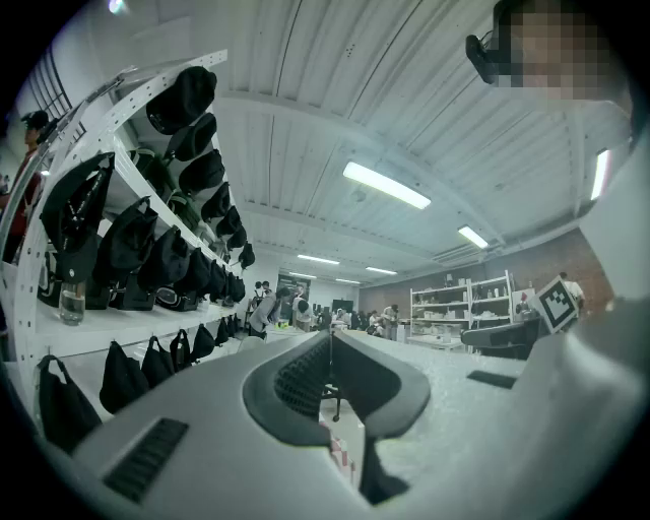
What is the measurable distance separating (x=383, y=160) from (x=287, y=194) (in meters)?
1.545

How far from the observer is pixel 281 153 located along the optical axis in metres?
1.643

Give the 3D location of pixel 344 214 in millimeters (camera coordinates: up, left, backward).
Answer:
(797, -343, -2781)

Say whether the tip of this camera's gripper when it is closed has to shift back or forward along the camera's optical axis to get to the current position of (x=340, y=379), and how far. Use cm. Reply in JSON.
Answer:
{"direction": "back", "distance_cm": 2.7}

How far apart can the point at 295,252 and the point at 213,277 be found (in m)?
3.767

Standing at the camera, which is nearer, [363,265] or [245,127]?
[245,127]

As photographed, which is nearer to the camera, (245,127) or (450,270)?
(245,127)

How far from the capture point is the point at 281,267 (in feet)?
14.838

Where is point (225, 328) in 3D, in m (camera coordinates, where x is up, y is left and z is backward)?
(-0.635, 0.893, -1.147)

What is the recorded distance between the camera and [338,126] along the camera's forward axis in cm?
114.1

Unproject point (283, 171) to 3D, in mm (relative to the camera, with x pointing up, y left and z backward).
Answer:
(1199, 589, -1917)

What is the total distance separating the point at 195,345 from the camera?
64.7cm

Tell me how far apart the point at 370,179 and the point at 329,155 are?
0.600 meters

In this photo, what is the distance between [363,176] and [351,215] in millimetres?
1341

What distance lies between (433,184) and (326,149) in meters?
1.374

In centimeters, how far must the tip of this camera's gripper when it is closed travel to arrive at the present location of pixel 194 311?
125.7

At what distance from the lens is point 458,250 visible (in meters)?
3.181

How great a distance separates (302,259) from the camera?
180.15 inches

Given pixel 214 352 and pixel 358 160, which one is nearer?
pixel 214 352

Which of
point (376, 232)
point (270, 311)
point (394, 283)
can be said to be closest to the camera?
point (270, 311)

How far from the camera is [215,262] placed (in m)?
0.855

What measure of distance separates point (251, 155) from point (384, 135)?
1619 mm

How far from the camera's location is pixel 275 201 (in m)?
2.579

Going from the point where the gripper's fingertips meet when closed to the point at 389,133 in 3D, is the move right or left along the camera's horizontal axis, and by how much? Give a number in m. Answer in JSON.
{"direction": "right", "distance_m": 0.637}

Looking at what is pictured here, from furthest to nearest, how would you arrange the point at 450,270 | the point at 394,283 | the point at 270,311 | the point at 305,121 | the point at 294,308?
the point at 394,283, the point at 450,270, the point at 294,308, the point at 270,311, the point at 305,121

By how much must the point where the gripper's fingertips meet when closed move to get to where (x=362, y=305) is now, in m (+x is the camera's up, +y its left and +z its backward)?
(-1.600, -1.222, -4.962)

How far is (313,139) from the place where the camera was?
56.76 inches
